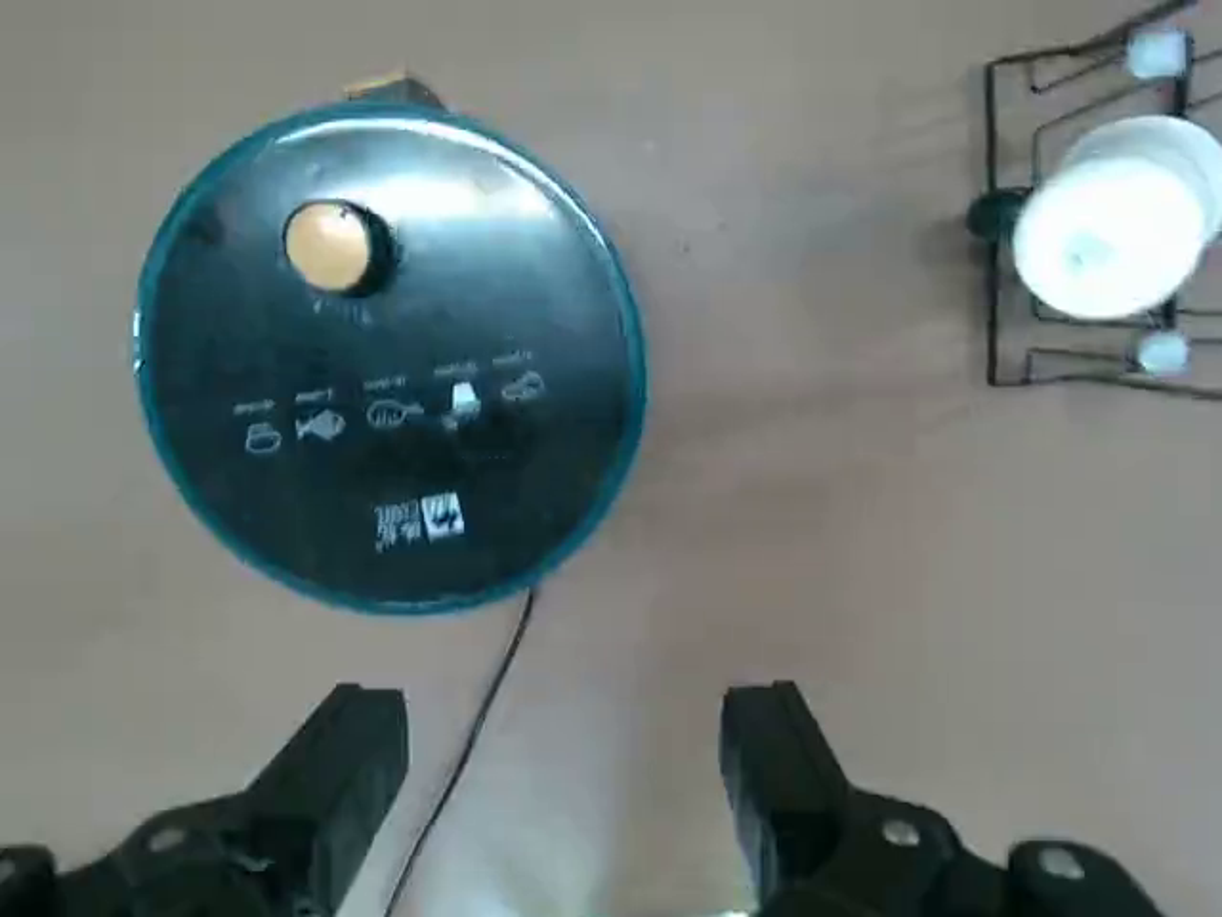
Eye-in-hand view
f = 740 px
[request] Is the fryer narrow enough for fingers limited to a 10 cm opening? Yes or no?
[reply] No
[request] What should the robot do to move the fryer seen at <394, 362> to where the knob seen at <329, 247> is? Give the distances along the camera's left/right, up/down and forward/back.
[reply] Left by 1.5 cm, up by 3.8 cm, back by 3.0 cm
